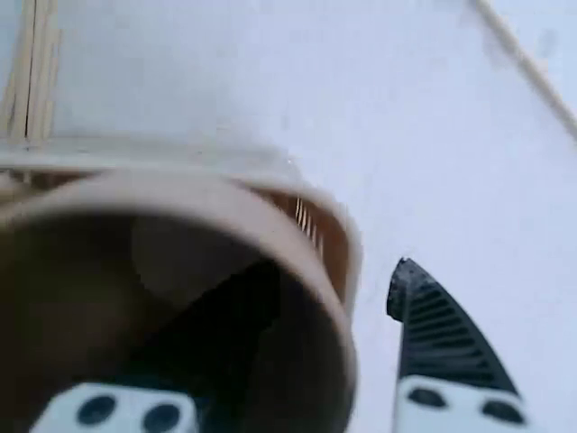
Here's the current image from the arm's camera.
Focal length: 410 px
Distance of the spot at [20, 55] from the lens (cm)? A rough figure will do. -> 23 cm.
Distance of the spot at [454, 212] from the lens (cm)? A rough figure will do. -> 26 cm.
Distance of the spot at [471, 78] from the lens (cm)? A rough figure will do. -> 24 cm.
Distance of the spot at [334, 124] from the lens (cm)? A rough figure will do. -> 24 cm.
Distance of the spot at [399, 253] from the lens (cm)? A rough figure will do. -> 26 cm.
Distance of the spot at [407, 196] from the lens (cm)? A rough figure will do. -> 25 cm.
Estimate, in the real 3D scene, the distance from the spot at [243, 31] to the spot at [20, 55]. Use cm. A rough figure will do. -> 13 cm.
